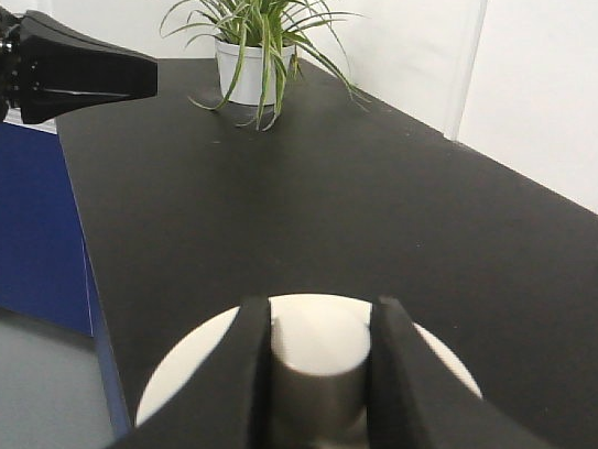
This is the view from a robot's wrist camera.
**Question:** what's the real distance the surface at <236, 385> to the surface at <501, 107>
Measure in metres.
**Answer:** Somewhere around 1.019 metres.

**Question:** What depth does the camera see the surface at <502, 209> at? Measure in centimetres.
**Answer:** Around 83.6 centimetres.

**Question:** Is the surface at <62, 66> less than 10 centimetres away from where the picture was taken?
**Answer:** no

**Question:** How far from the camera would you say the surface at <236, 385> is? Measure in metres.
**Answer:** About 0.085 metres from the camera.

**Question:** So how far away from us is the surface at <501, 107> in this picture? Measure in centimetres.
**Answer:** Maybe 99.4 centimetres.

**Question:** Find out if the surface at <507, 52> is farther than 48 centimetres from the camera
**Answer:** yes

